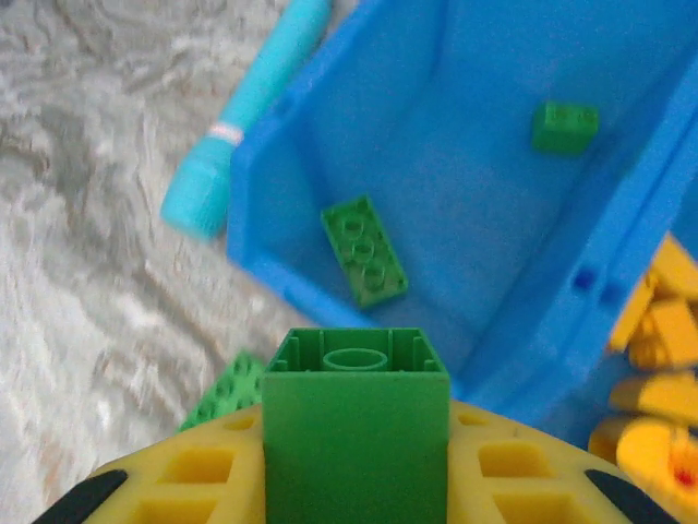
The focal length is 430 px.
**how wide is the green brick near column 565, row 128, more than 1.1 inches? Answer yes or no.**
Yes

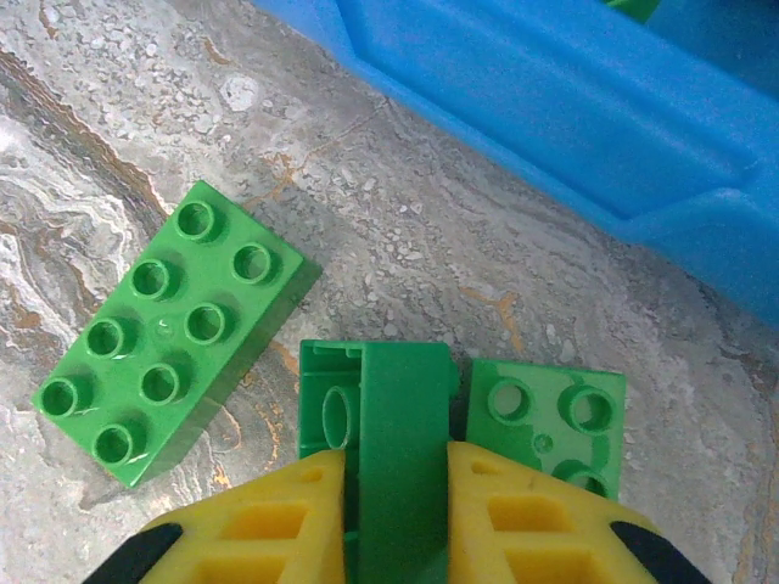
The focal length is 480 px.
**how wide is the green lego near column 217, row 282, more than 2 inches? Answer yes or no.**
No

